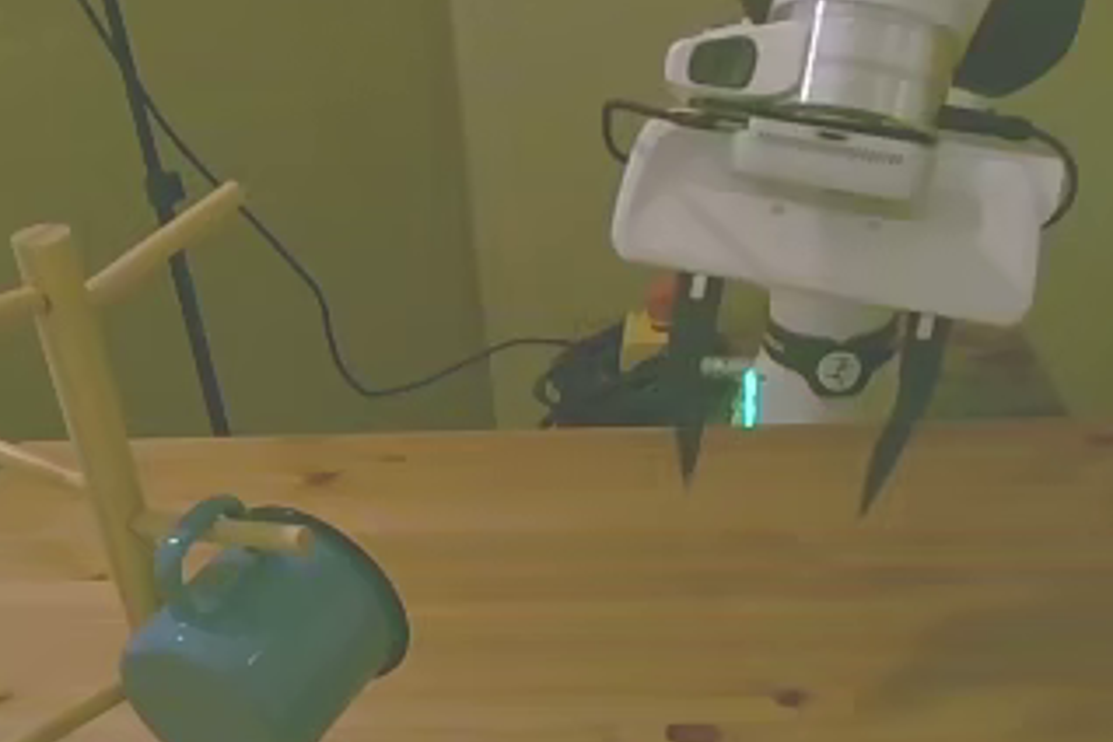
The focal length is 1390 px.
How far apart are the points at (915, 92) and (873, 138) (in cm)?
2.6
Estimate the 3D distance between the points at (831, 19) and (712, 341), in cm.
15.3
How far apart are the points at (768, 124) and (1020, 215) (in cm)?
12.1
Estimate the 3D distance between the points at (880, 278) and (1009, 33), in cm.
16.7
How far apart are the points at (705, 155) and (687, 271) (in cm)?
5.4
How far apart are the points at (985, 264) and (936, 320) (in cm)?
3.3
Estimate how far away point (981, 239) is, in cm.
63.1
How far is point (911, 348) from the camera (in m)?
0.648
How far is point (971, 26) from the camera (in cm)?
70.2
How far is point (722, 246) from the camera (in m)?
0.654
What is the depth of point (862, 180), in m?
0.641
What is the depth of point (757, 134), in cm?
64.0
